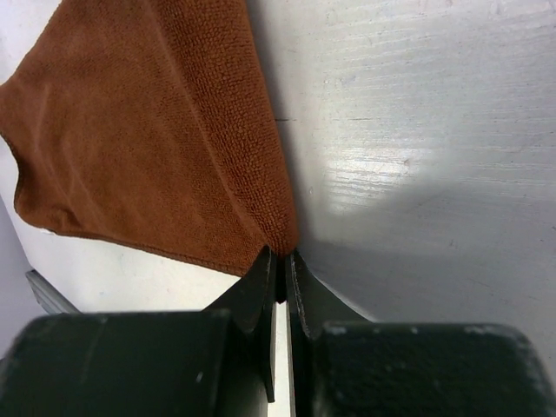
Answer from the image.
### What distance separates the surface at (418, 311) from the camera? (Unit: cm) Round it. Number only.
12

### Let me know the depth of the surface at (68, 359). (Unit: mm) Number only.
31

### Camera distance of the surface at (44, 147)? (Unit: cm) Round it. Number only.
28

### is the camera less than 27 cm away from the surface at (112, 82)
Yes

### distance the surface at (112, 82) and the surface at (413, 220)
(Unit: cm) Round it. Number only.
17

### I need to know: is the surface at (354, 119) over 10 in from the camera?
No

